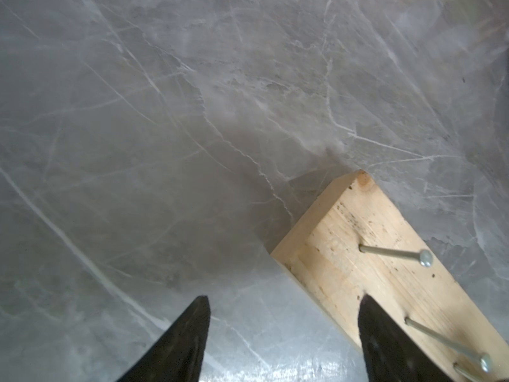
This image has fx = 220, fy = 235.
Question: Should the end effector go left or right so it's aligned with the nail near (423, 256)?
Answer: right

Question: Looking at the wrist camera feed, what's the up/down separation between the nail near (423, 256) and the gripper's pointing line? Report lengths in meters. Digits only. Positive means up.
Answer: +0.023

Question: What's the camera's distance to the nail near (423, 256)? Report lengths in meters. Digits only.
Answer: 0.090

